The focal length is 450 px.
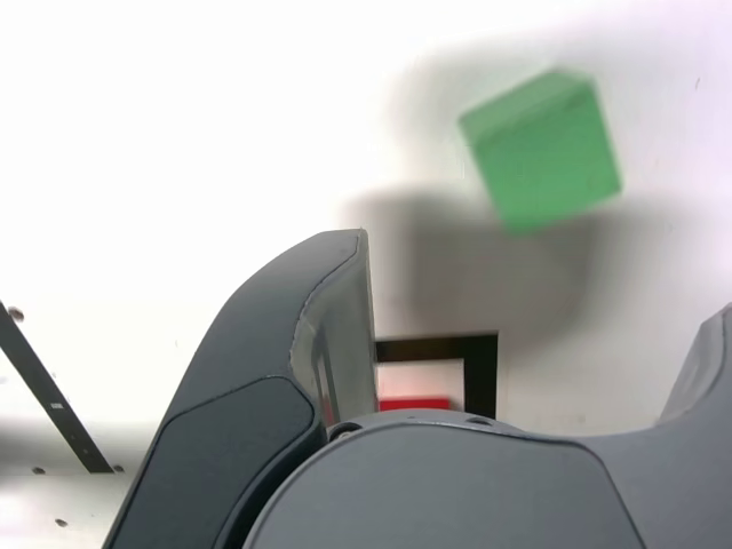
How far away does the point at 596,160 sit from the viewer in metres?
0.143

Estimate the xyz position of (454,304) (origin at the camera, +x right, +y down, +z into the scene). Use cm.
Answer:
(4.6, 1.5, 22.4)

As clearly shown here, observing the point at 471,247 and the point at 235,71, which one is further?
the point at 471,247

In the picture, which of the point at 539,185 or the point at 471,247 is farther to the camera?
the point at 471,247

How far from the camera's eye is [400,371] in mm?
249

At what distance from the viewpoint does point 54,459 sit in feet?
1.038

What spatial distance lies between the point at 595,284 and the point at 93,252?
24.9 cm

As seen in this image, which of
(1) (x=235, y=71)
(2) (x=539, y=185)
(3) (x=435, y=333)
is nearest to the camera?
(2) (x=539, y=185)

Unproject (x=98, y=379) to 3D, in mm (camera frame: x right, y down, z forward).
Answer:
(-161, 64, 271)

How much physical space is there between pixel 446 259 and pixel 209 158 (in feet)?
0.382

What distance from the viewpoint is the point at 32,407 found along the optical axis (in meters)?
0.290

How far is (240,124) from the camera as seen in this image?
0.187 metres

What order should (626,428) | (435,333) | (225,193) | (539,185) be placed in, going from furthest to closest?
(626,428)
(435,333)
(225,193)
(539,185)

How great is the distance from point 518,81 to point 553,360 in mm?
143

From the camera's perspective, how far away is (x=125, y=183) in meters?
0.205

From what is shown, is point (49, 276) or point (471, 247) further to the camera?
point (49, 276)

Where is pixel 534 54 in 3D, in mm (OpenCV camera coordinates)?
(64, -82, 165)

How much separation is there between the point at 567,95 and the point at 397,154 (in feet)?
0.233

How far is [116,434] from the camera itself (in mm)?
297

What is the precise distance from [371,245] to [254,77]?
8.7cm

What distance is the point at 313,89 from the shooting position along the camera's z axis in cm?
17.8

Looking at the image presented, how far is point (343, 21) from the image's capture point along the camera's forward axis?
0.165 meters

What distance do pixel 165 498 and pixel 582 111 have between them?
14.6cm
